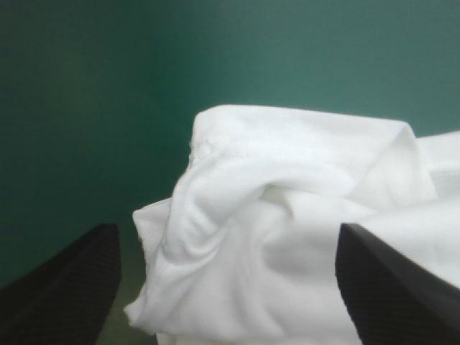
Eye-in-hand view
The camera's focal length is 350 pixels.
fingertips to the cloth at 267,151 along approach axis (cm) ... 6.5
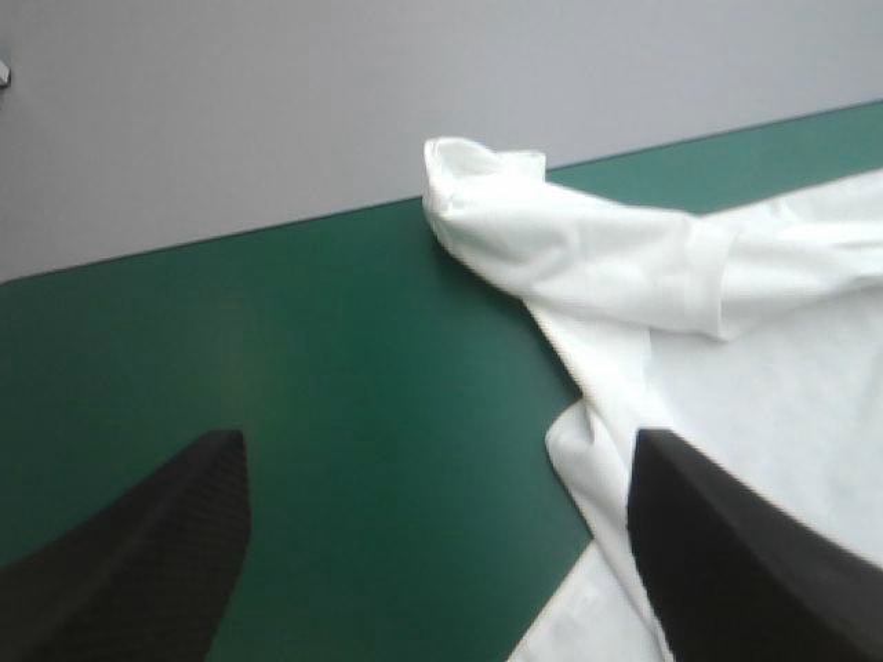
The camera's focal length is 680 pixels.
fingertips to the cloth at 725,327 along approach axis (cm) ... 28.1
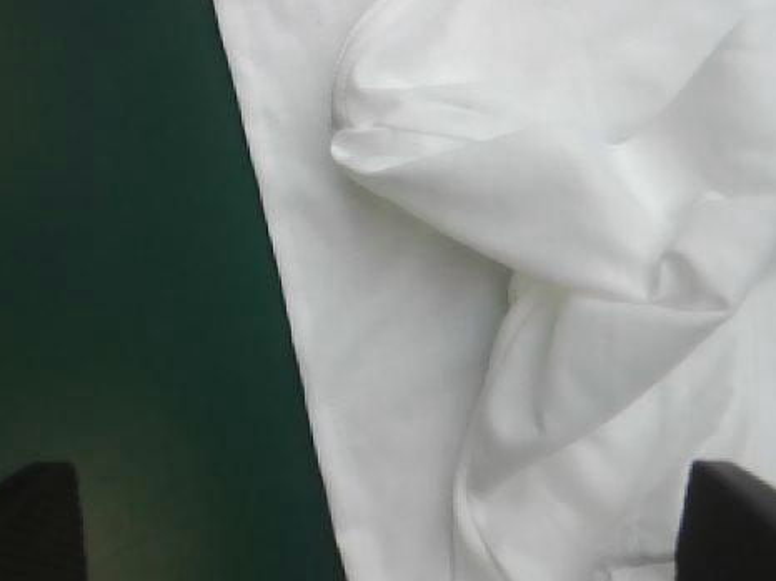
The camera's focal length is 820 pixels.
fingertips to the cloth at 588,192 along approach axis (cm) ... 12.9
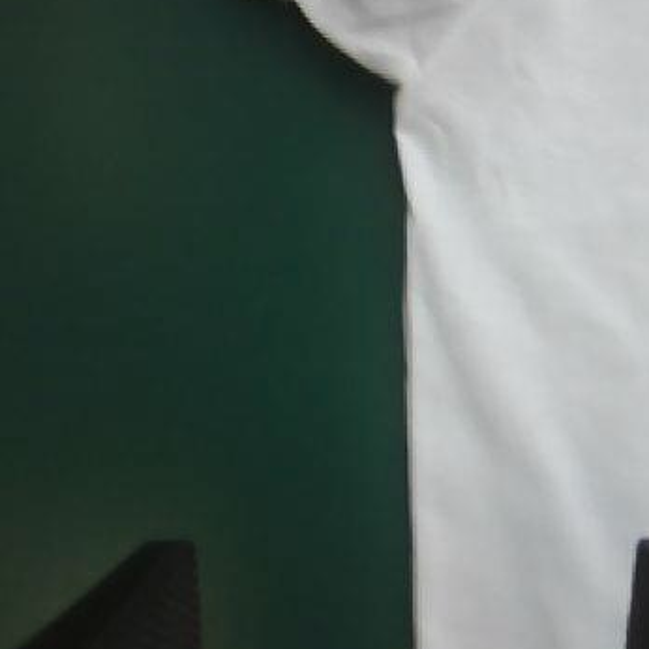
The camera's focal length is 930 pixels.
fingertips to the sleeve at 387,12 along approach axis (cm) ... 18.1
